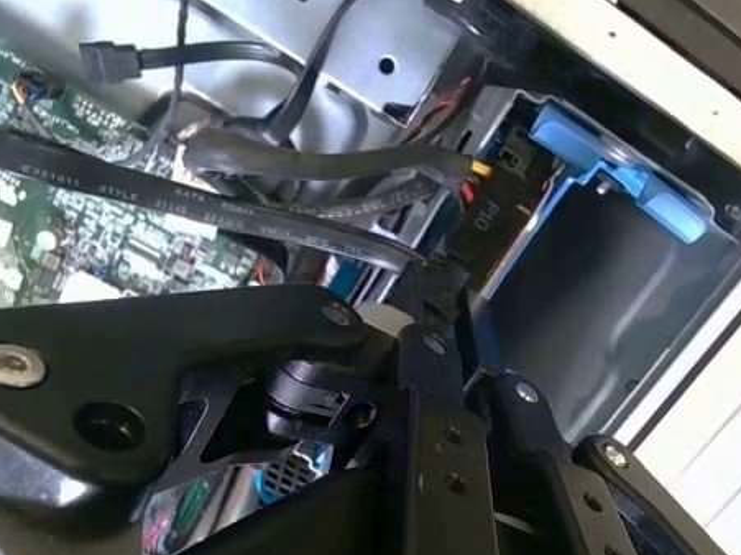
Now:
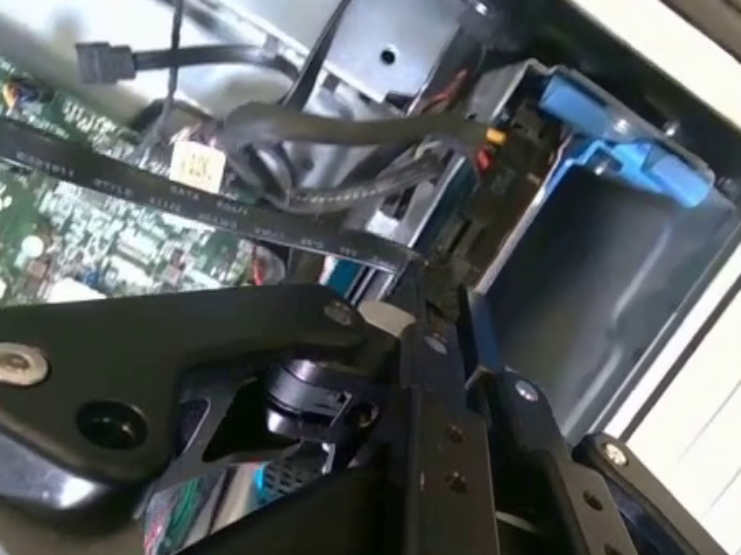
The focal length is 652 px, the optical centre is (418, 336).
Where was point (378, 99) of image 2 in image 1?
[377, 108]
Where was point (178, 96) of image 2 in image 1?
[187, 89]
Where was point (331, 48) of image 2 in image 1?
[327, 57]
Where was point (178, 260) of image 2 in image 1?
[188, 254]
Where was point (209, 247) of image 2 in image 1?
[218, 242]
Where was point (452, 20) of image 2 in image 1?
[452, 30]
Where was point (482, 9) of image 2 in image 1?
[474, 30]
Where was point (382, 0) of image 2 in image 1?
[379, 8]
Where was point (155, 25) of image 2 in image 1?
[163, 17]
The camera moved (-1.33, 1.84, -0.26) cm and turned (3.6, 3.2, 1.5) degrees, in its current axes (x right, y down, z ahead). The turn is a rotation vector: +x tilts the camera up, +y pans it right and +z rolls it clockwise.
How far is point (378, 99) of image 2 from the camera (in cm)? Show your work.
Match in image 1: (377, 108)
Lens distortion: small
Without the rotation = (377, 108) rotated by (-3.6, -3.2, -1.5) degrees = (336, 154)
Disparity in y = 154 - 99 = 55 px
Pixels from centre = 154 - 336 = -182 px
Depth = (focal length * move down - pixels from centre * move ahead) / disparity = (652 * 1.84 - (-182) * (-0.26)) / 55 = (1199.68 - 47.32) / 55 = 1152.36 / 55 = 21.0 cm
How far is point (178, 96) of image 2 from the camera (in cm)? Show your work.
Match in image 1: (187, 89)
Lens distortion: small
Without the rotation = (187, 89) rotated by (-3.6, -3.2, -1.5) degrees = (145, 137)
Disparity in y = 137 - 96 = 41 px
Pixels from centre = 137 - 336 = -199 px
Depth = (focal length * move down - pixels from centre * move ahead) / disparity = (652 * 1.84 - (-199) * (-0.26)) / 41 = (1199.68 - 51.74) / 41 = 1147.94 / 41 = 28.0 cm
